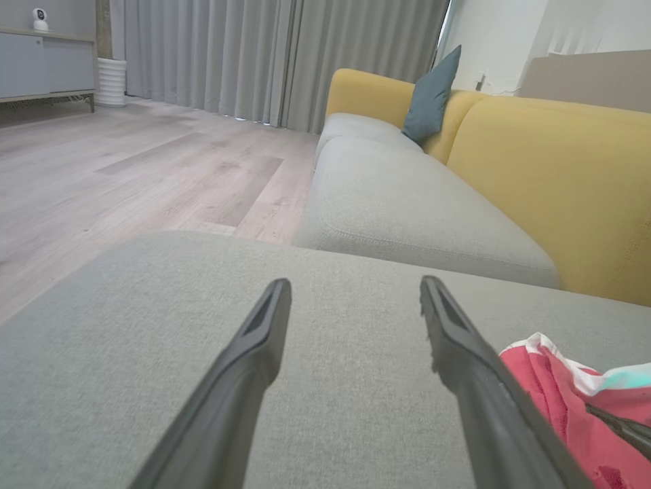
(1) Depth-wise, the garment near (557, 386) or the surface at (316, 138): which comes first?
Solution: The garment near (557, 386)
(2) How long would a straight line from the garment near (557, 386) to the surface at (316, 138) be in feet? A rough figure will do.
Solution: 11 feet
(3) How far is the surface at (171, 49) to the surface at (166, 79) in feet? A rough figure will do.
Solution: 1 foot
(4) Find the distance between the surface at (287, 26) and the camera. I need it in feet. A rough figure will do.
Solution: 11 feet
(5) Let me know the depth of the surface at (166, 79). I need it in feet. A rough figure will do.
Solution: 11 feet
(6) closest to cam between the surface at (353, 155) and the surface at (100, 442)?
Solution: The surface at (100, 442)
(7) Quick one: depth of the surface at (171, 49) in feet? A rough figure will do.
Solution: 11 feet
